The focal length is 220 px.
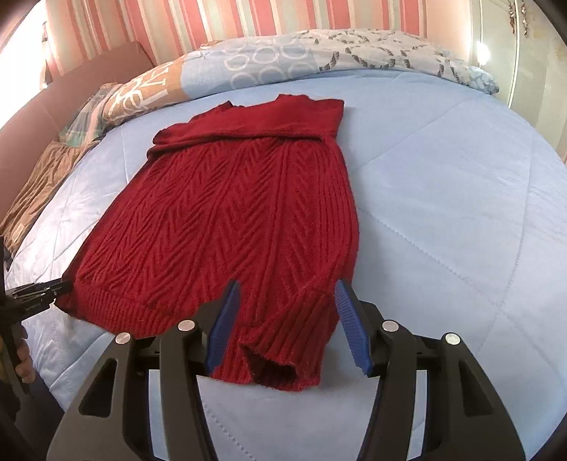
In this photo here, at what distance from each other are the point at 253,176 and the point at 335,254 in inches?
6.83

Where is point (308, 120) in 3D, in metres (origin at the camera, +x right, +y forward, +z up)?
(0.045, 0.367, 0.197)

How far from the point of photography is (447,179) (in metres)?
0.248

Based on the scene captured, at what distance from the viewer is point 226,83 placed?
2.103 feet

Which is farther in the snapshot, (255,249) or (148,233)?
(148,233)

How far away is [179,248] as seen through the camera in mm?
236

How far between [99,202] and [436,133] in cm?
70.7

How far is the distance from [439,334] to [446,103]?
22.84 inches

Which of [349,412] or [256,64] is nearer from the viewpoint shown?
[349,412]

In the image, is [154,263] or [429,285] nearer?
[429,285]

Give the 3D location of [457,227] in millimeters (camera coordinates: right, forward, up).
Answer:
(198, 199, 3)

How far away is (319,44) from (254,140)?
21.97 inches

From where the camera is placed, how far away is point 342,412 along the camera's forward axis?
12.2cm

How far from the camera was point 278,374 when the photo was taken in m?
0.139

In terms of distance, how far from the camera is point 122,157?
0.507m

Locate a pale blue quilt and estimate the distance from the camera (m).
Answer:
(447, 198), 0.227 m

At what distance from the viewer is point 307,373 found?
0.118m

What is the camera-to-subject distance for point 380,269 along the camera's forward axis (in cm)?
19.3

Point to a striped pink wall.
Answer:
(220,22)

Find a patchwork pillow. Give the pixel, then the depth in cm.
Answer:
(248, 69), 60.3 cm
